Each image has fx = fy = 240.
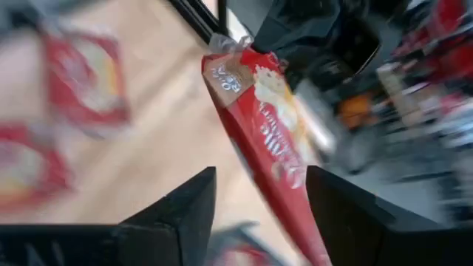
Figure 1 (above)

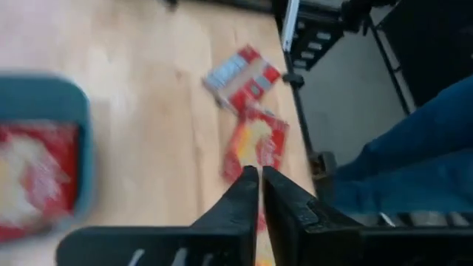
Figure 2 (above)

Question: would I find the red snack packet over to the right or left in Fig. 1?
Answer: left

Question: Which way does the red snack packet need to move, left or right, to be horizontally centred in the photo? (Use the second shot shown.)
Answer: right

